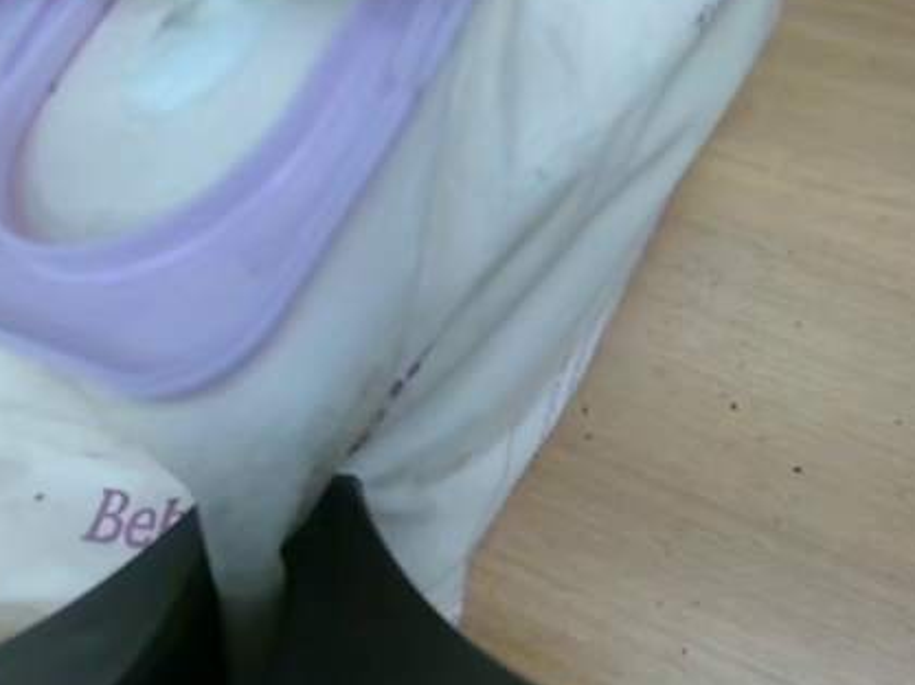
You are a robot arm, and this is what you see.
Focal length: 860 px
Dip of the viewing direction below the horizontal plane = 68°
